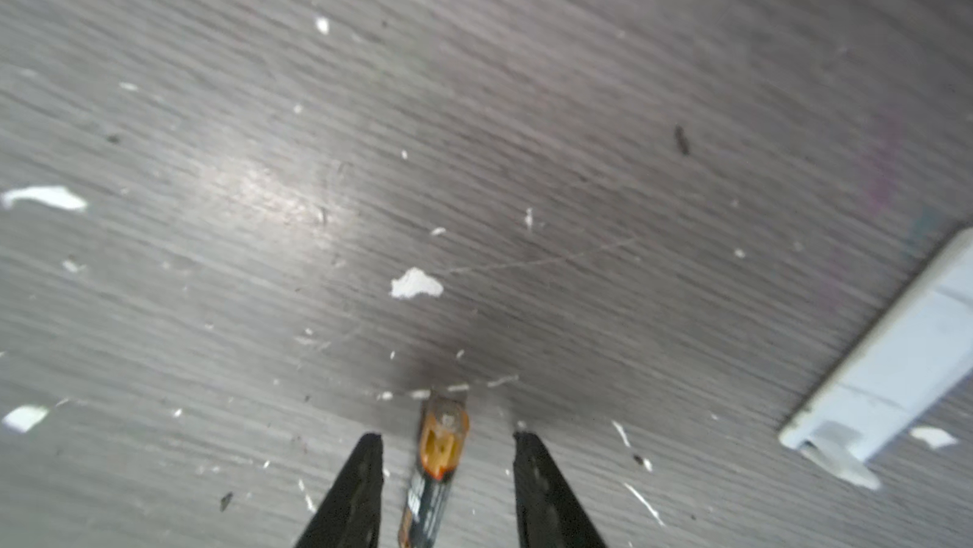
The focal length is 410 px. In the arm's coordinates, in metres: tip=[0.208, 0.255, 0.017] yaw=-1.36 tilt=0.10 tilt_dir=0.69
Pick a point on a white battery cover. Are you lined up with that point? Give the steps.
White battery cover: at (919, 349)
Going straight down, the gripper lands at: (447, 451)
Offset right in the image ~ 0.105 m
Offset up in the image ~ 0.023 m
Image right, in the arm's axes = (cos(yaw), sin(yaw)) = (cos(-1.36), sin(-1.36)) = (0.209, -0.978)
Image up, in the arm's axes = (-sin(yaw), cos(yaw)) = (0.978, 0.209)
Move = offset right * image right + offset up * image up = 0.105 * (0.209, -0.978) + 0.023 * (0.978, 0.209) = (0.044, -0.098) m
Goal = tip + move = (0.208, 0.255) + (0.044, -0.098) = (0.252, 0.157) m
Distance to move = sqrt(0.044**2 + (-0.098)**2) = 0.107 m
Lined up (within 0.02 m)? 0.107 >= 0.02, so no
